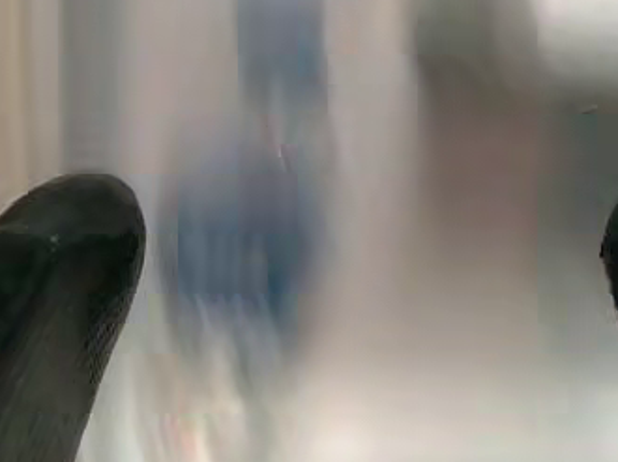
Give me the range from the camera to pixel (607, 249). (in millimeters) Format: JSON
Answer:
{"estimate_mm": 103}
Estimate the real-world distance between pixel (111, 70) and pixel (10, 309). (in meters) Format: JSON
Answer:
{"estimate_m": 0.197}
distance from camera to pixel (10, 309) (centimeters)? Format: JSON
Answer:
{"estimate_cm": 6.7}
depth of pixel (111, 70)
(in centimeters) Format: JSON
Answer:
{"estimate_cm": 25.0}
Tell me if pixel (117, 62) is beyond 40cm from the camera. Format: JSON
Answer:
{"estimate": false}
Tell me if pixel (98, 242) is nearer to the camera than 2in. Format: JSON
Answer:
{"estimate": false}
